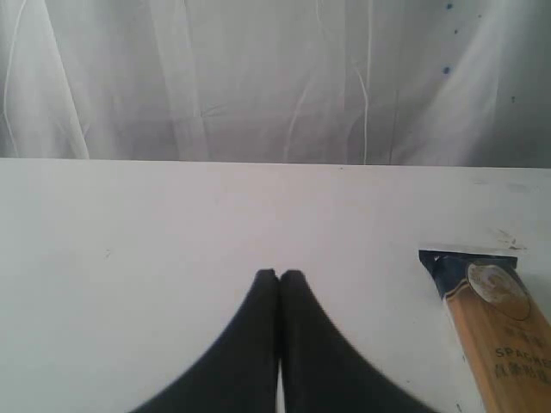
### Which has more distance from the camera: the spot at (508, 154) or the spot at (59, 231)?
The spot at (508, 154).

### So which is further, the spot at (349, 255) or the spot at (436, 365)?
The spot at (349, 255).

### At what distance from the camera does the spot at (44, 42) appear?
76.7 cm.

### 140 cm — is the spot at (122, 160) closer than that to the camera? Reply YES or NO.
YES.

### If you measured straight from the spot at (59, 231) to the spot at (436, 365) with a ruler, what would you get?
45.3 cm.

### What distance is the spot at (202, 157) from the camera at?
84.0 cm.

